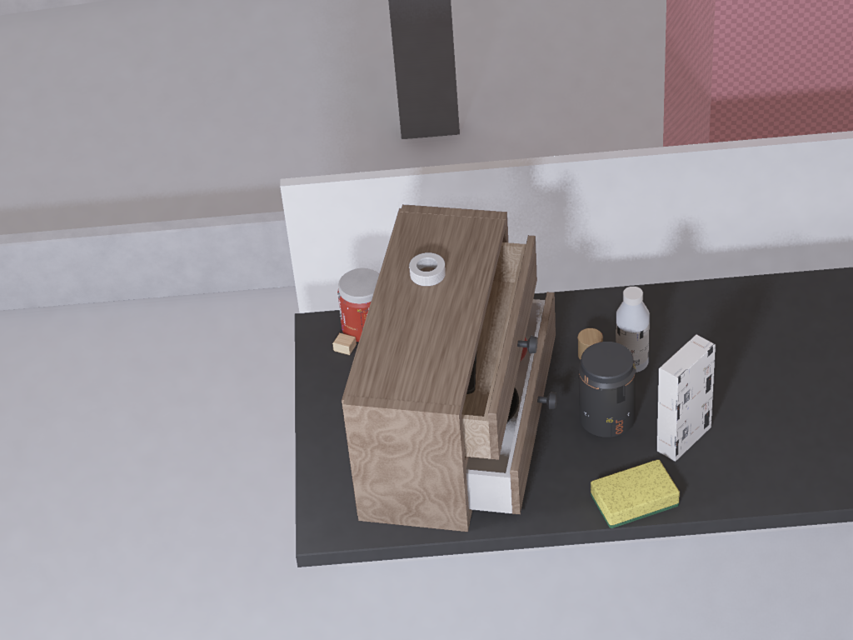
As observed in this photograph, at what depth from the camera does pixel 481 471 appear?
2.85m

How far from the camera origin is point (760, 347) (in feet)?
10.29

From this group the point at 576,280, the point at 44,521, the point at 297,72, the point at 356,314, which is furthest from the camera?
the point at 297,72

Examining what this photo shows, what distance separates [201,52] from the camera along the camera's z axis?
5.38 metres

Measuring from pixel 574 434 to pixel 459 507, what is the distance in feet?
0.86

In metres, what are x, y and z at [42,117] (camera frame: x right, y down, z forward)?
(-1.026, -0.543, 5.209)

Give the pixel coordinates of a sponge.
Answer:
(635, 493)

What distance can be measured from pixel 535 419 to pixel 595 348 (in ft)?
0.47

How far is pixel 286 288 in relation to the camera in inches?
183.27

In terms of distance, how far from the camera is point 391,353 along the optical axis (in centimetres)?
282.2

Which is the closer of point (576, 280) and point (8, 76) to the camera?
point (576, 280)

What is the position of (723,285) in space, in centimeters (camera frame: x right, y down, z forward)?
(49.5, -5.8, 324.7)

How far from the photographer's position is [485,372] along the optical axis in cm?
294.3

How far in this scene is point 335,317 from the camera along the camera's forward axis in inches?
128.00

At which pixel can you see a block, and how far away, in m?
(344,343), 3.178 m

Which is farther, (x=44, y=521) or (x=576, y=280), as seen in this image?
(x=44, y=521)

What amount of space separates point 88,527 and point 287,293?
804 mm

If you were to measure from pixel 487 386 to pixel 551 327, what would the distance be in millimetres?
216

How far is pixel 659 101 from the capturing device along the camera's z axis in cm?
508.5
